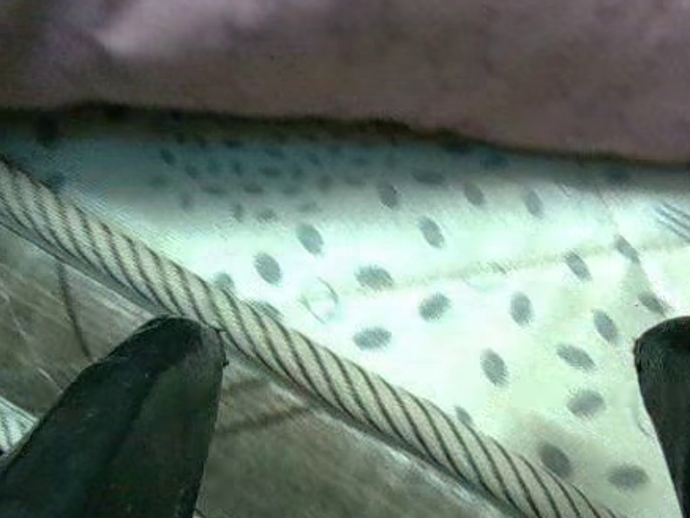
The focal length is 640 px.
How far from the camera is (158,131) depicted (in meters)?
0.150

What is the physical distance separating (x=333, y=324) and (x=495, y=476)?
0.044 metres

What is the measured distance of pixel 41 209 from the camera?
0.439 feet

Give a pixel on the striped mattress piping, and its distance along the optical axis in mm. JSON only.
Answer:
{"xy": [354, 384], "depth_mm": 128}

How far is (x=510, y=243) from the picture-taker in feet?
0.497

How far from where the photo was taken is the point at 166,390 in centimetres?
7.7

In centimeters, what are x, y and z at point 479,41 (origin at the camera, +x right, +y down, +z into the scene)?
(2.5, -4.0, 12.2)

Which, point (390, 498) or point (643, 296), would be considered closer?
point (390, 498)

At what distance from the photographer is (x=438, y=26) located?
0.384 feet

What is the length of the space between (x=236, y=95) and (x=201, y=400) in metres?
0.061

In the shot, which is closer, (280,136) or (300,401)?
(300,401)

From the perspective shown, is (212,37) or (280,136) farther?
(280,136)

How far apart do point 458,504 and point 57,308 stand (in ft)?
0.290

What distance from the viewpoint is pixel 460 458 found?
0.123 m

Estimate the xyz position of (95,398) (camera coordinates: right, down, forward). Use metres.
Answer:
(-0.027, 0.015, 0.071)

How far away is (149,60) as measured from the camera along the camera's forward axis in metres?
0.114

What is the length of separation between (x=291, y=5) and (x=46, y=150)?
2.62 inches

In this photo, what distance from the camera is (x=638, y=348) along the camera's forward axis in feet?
0.350
